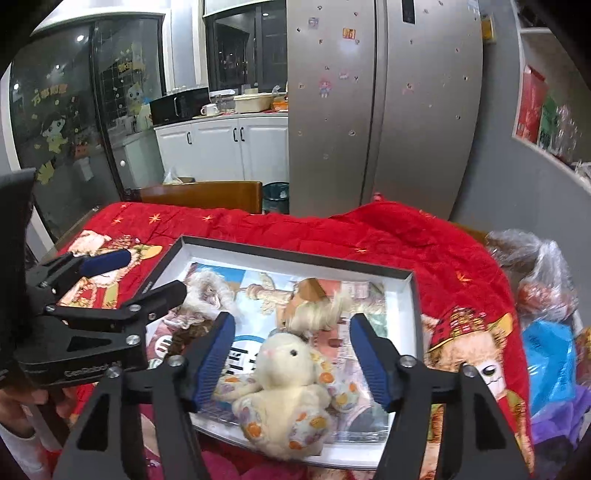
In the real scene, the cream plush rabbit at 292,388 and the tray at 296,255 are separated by sixteen centimetres, point to point.
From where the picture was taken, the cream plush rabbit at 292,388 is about fourteen centimetres away.
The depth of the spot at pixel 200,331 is twenty centimetres.
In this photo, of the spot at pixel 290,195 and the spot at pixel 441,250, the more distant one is the spot at pixel 290,195.
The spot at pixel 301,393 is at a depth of thirteen centimetres.
